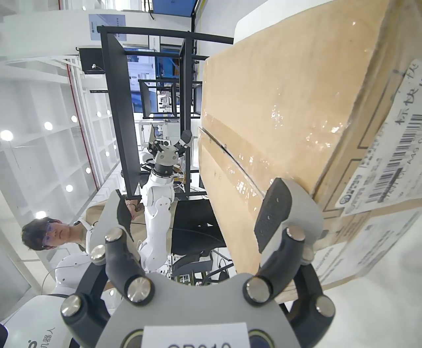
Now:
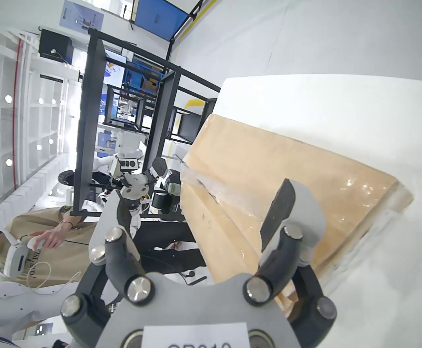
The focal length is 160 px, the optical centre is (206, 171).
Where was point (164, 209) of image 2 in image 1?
hidden
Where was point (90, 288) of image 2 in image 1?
on the gripper
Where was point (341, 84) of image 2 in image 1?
out of view
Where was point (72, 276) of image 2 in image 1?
hidden
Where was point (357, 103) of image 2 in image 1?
out of view
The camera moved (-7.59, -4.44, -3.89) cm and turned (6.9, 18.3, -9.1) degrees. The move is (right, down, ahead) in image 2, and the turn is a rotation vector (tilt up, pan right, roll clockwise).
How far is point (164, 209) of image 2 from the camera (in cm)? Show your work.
Match in image 1: hidden, so can't triangulate
Depth ~ 140.2 cm
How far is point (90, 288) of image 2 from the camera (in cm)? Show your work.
Match in image 1: it moves with the camera, so can't triangulate
Depth ~ 6.5 cm
